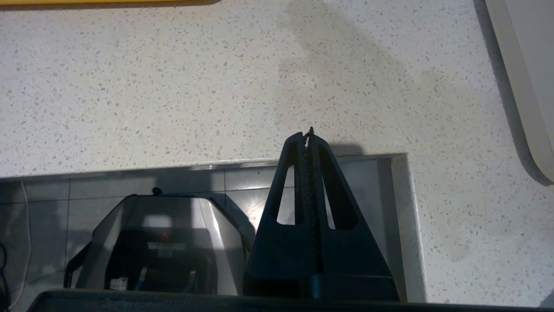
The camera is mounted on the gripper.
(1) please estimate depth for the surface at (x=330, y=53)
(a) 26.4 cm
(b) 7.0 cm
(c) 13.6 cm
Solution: a
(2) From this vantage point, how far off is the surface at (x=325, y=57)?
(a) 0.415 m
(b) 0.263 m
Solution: b
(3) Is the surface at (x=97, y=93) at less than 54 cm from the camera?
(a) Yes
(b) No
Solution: a
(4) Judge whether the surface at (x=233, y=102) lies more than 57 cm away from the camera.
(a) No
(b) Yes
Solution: a
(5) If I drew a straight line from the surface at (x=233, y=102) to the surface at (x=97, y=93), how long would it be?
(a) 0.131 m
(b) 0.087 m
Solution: a
